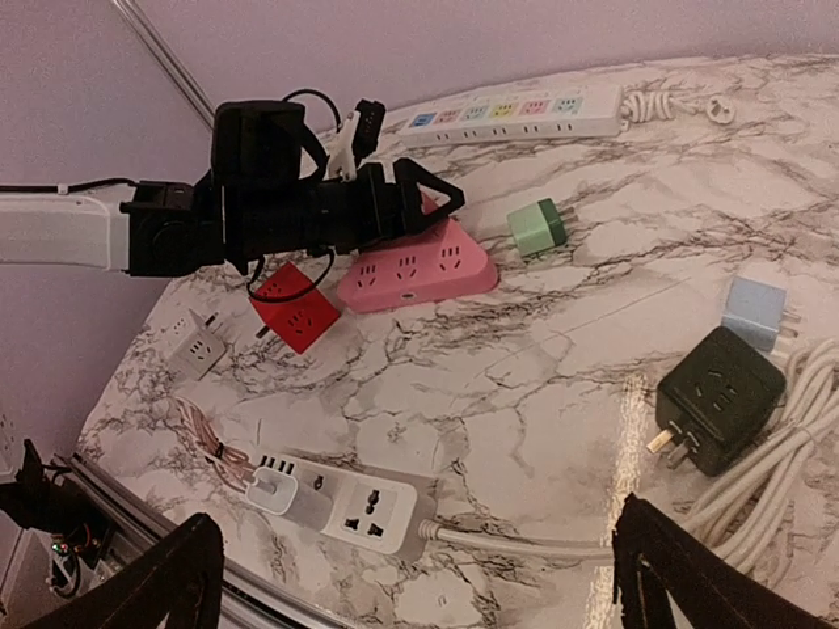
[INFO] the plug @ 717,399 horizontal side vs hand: right
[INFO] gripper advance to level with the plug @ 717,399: 9.2 centimeters
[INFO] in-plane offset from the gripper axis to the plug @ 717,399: right 15.8 centimeters and down 3.7 centimeters
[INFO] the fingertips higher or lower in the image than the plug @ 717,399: lower
